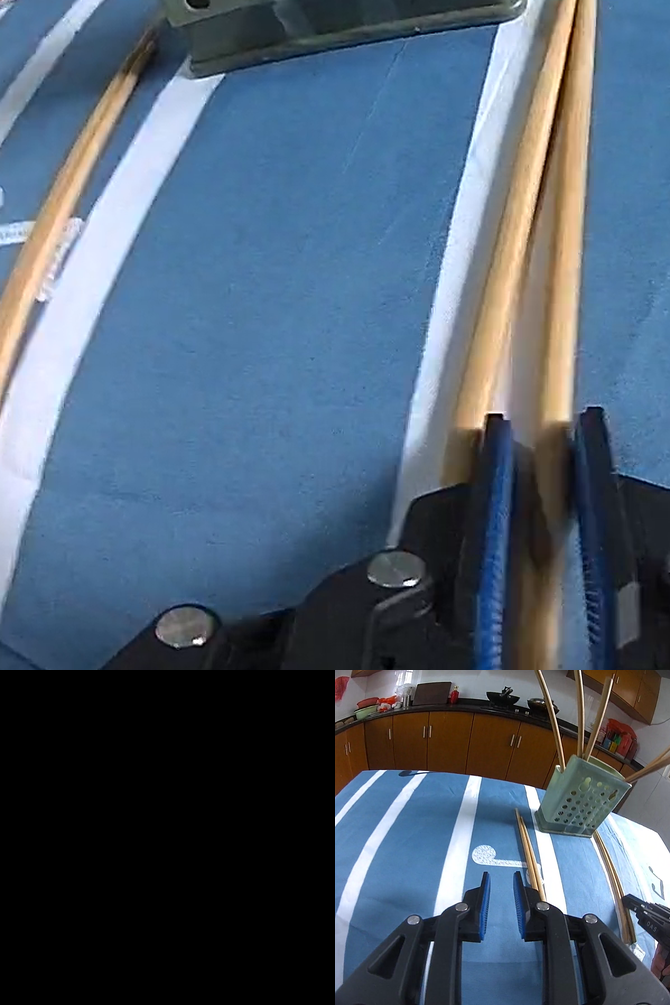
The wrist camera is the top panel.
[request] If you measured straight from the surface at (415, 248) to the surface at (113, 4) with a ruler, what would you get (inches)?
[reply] Around 10.4 in, point to point.
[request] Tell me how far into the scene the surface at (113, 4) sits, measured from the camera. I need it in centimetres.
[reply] Looks like 32.6 cm.
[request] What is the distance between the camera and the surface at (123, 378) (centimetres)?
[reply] Close to 17.9 cm.
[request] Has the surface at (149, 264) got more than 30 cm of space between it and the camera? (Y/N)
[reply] N
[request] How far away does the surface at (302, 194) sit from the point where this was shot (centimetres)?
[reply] The depth is 18.8 cm.
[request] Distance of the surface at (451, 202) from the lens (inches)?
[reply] Depth: 6.5 in.
